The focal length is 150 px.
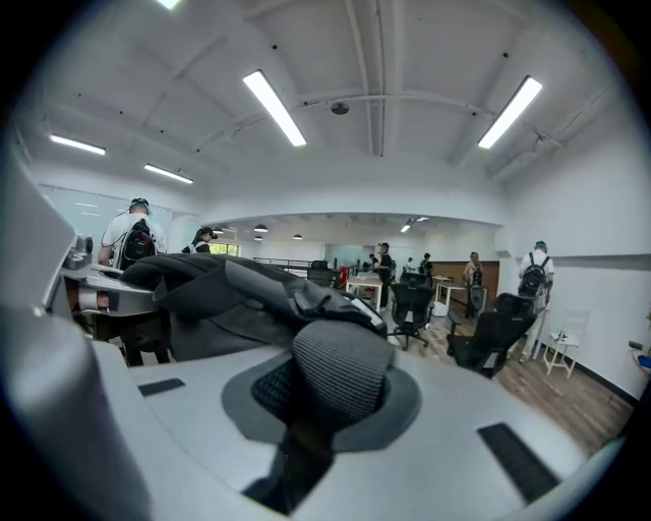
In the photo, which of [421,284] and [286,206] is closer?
[421,284]

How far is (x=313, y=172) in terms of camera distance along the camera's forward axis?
3107mm

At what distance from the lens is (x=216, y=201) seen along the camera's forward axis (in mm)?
3886

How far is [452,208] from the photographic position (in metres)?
2.41

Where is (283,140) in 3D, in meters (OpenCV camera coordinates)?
(-0.959, -2.585, 2.705)

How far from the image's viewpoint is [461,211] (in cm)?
236.0

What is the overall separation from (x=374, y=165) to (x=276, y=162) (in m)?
2.35

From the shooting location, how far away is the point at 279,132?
8.035 feet

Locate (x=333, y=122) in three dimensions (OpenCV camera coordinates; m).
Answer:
(0.081, -2.497, 2.190)

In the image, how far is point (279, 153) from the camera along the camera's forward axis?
3123 millimetres

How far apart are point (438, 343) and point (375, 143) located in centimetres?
374.6

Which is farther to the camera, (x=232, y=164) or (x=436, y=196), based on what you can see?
(x=232, y=164)

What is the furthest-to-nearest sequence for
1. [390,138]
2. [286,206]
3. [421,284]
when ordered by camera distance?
[286,206], [390,138], [421,284]

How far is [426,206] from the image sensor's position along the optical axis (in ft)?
8.36

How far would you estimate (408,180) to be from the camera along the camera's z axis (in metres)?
2.64

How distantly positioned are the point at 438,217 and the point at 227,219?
5030mm

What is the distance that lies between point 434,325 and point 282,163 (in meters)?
5.00

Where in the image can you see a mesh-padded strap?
[337,379]
